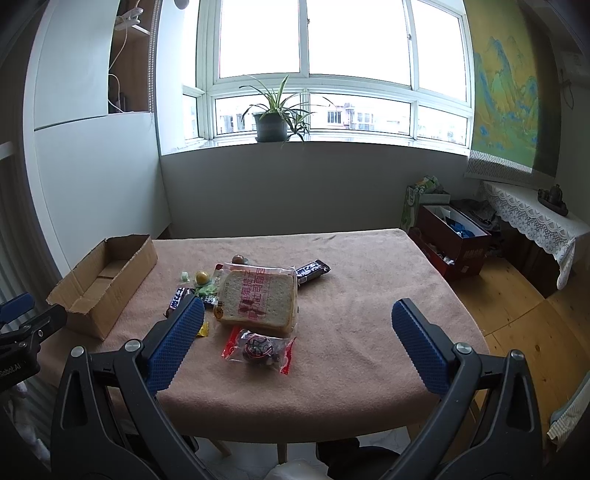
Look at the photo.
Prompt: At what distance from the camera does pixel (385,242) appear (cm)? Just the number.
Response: 51

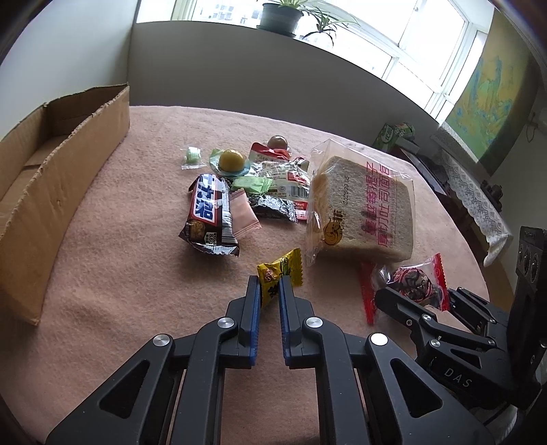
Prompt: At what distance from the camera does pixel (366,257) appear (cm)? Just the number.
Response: 16

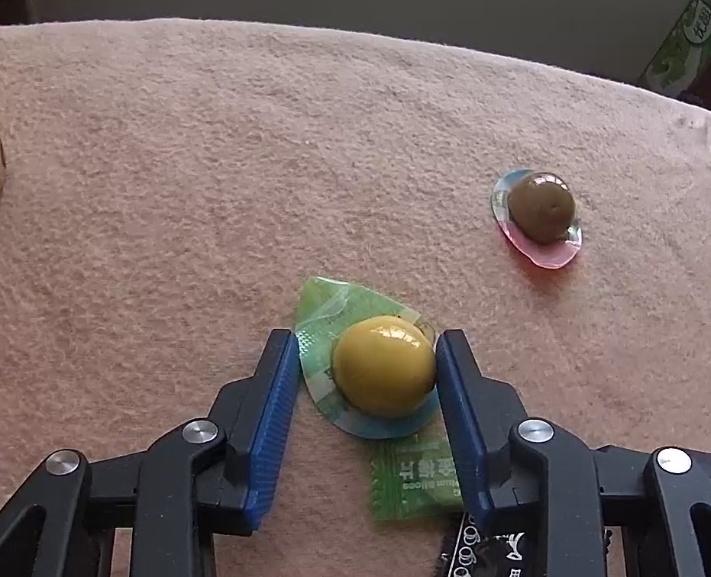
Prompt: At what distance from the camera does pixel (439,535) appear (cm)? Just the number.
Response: 11

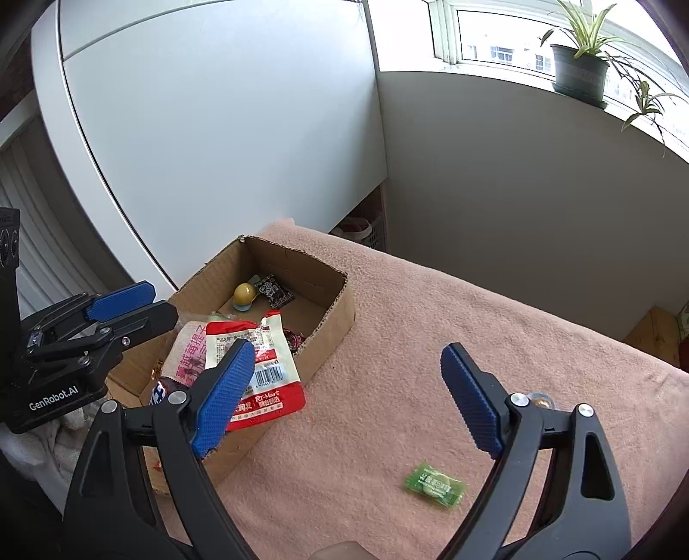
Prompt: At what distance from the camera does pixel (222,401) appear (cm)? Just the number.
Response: 8

